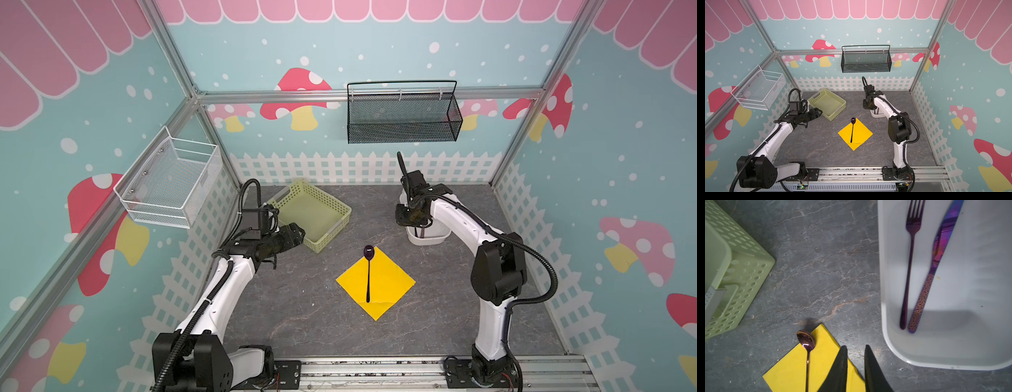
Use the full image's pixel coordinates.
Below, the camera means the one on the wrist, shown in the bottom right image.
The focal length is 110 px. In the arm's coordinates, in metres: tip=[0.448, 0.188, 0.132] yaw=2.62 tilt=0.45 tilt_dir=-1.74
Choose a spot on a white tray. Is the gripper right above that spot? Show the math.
White tray: at (978, 258)
Where the gripper would land: (864, 316)
Gap right in the picture ≈ 0.180 m
Gap up in the picture ≈ 0.096 m
Picture right, in the arm's axes = (cos(yaw), sin(yaw)) = (cos(2.62), sin(2.62)) = (-0.867, 0.498)
Picture up, in the arm's axes = (-sin(yaw), cos(yaw)) = (-0.498, -0.867)
Move = gap right * picture right + gap up * picture up = 0.180 * (-0.867, 0.498) + 0.096 * (-0.498, -0.867) = (-0.204, 0.006) m
Goal = tip + move = (0.448, 0.188) + (-0.204, 0.006) = (0.244, 0.194) m
Distance to move = sqrt((-0.204)^2 + 0.006^2) = 0.204 m
Lined up (within 0.02 m)? 0.204 >= 0.02, so no
